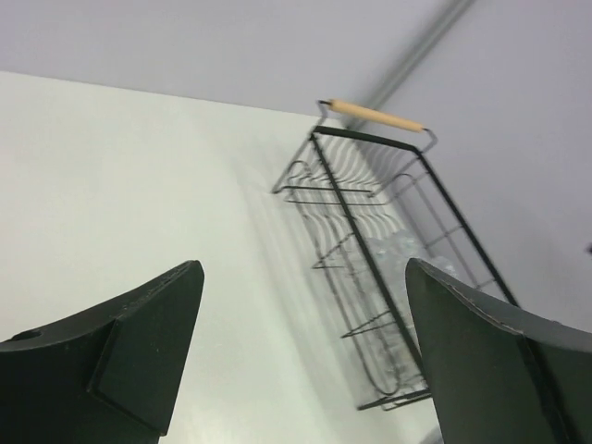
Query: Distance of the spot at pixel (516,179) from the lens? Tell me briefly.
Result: It's roughly 723 millimeters from the lens.
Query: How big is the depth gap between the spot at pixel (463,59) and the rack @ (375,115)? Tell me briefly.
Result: That's about 156 millimeters.
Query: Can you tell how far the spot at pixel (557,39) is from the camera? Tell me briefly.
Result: Somewhere near 654 millimeters.
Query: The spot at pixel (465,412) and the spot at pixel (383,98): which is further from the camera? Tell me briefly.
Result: That would be the spot at pixel (383,98).
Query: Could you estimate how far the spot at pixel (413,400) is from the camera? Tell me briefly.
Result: 545 millimeters or so.
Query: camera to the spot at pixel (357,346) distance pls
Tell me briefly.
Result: Somewhere near 572 millimeters.
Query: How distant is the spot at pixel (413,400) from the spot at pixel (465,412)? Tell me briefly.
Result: About 518 millimeters, straight-line.
